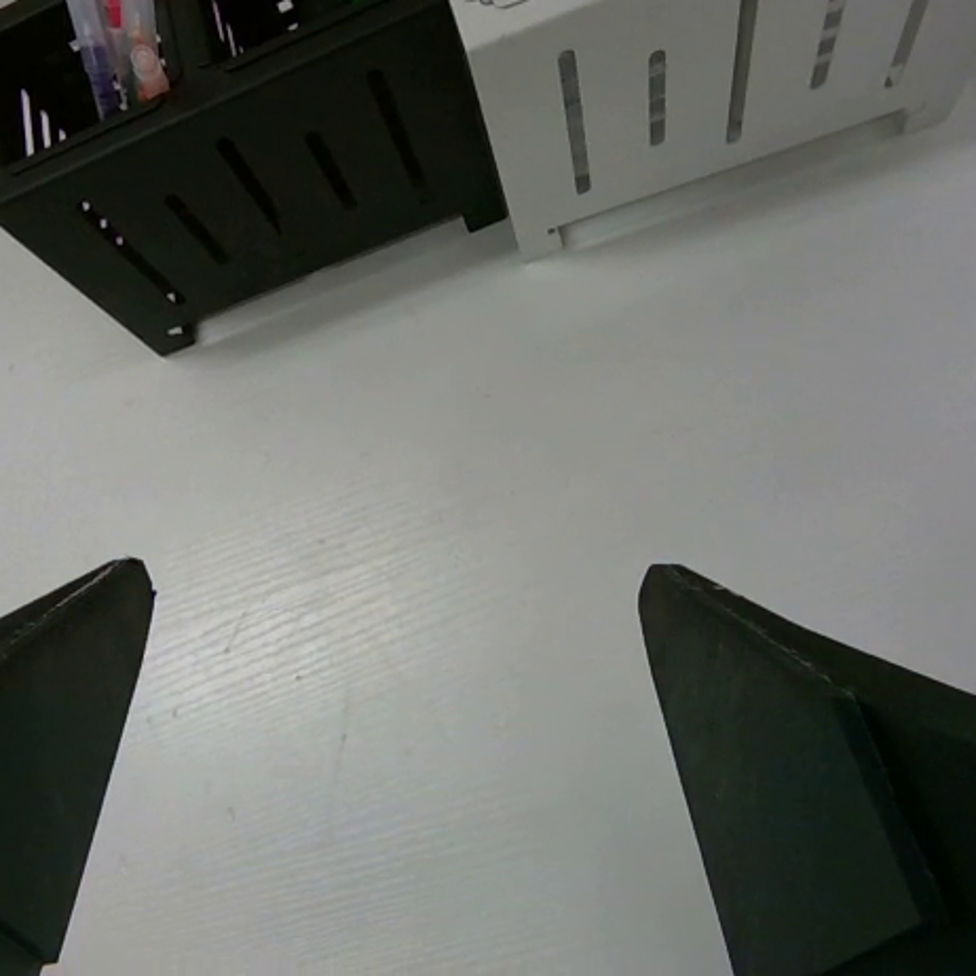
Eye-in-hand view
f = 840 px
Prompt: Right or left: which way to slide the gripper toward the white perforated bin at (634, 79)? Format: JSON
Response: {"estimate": "right"}

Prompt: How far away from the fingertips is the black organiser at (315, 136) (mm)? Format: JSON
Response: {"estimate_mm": 230}

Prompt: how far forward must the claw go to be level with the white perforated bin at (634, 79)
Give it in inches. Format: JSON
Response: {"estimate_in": 8.5}

